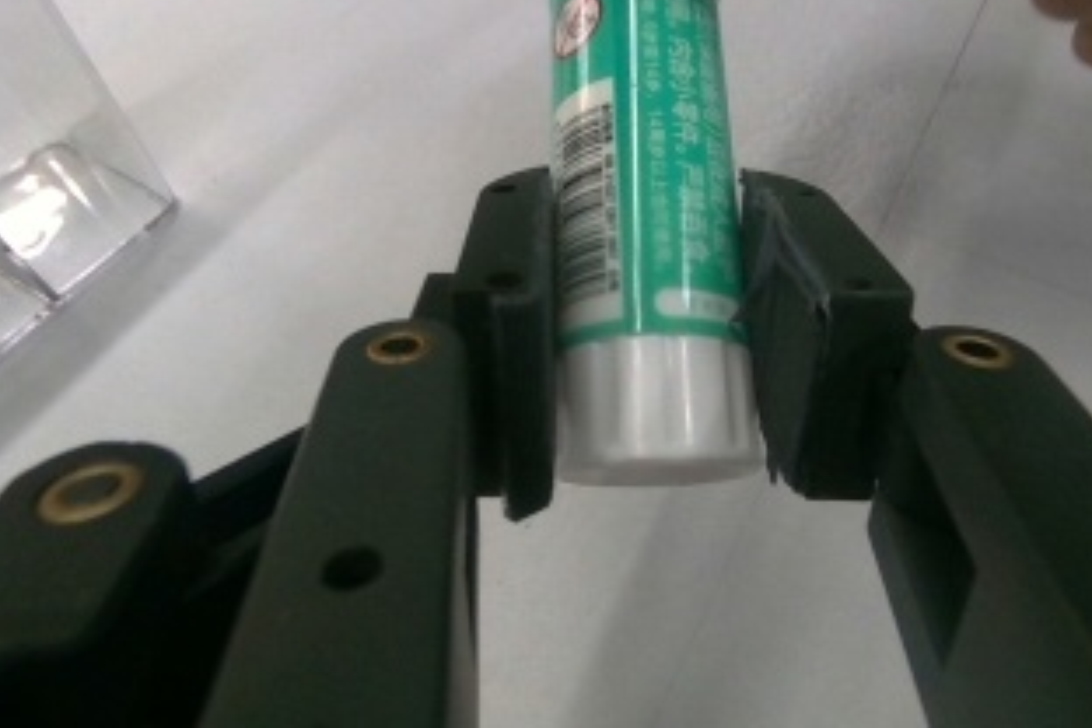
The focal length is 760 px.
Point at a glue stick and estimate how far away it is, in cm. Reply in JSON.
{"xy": [652, 355], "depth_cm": 7.9}
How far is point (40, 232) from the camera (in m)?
0.186
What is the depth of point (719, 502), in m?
0.167
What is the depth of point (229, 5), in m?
0.279
